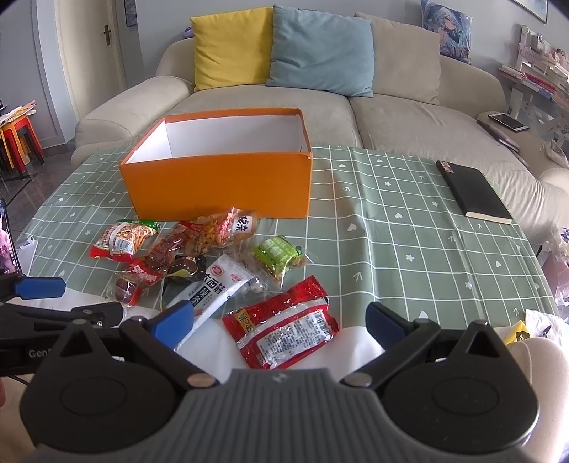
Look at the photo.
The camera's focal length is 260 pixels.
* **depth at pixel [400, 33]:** 839 millimetres.
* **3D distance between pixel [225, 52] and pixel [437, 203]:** 1065 millimetres.
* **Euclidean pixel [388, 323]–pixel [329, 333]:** 185 millimetres.
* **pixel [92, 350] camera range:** 59 millimetres.
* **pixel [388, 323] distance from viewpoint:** 105 millimetres.
